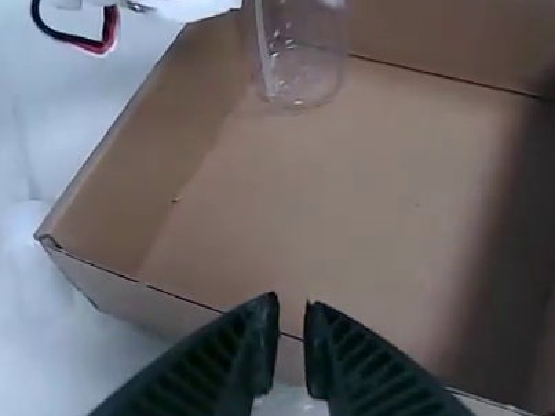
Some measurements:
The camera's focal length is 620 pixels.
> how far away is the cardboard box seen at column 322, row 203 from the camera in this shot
It's roughly 253 mm from the lens.
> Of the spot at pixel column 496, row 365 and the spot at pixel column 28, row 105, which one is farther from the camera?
Looks like the spot at pixel column 28, row 105.
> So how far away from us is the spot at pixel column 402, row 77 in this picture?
Depth: 283 mm.
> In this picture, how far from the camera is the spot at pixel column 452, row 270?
It's about 232 mm away.
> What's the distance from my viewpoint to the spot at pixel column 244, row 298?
235 mm from the camera.
